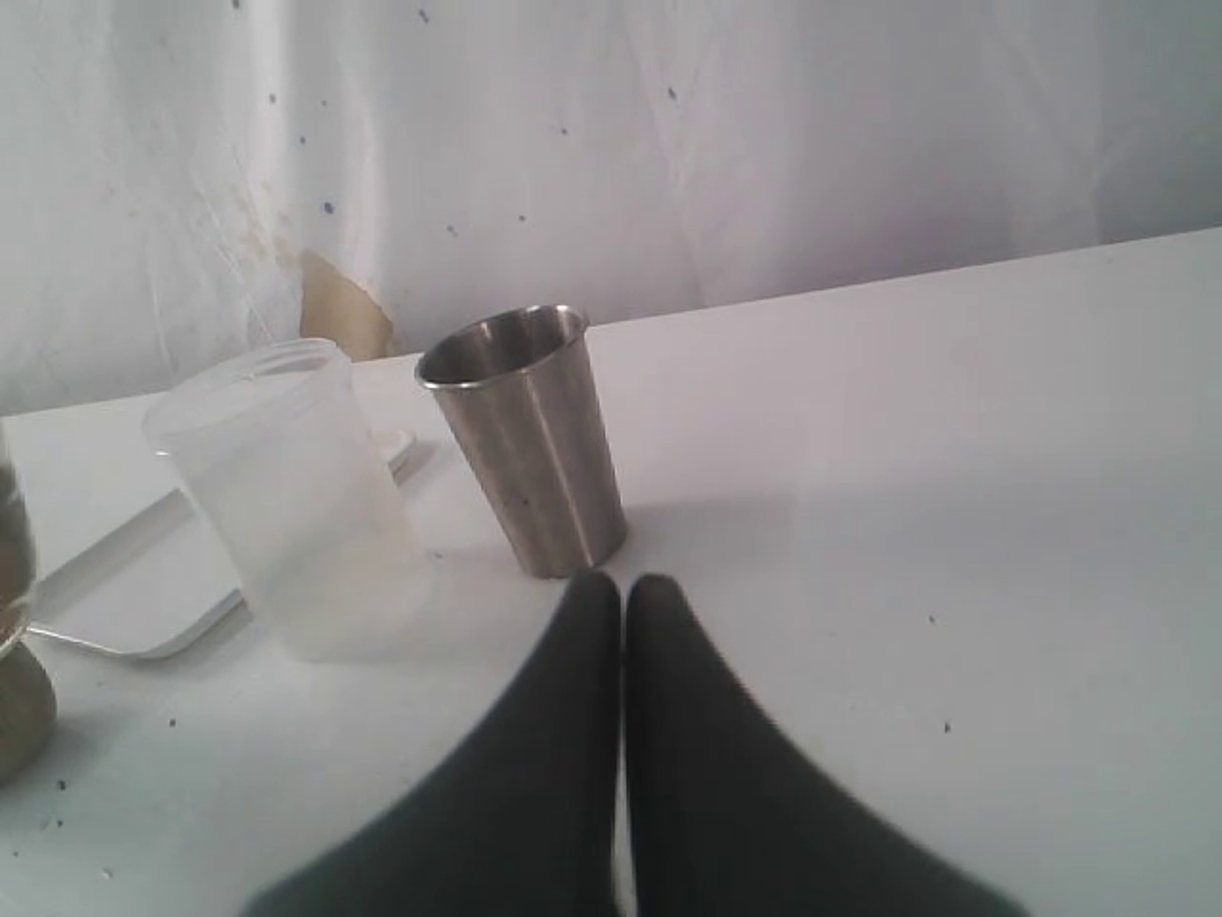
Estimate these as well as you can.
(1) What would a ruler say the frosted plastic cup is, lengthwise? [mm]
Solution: 155
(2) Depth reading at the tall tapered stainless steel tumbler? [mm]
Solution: 414
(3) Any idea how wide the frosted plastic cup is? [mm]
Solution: 92
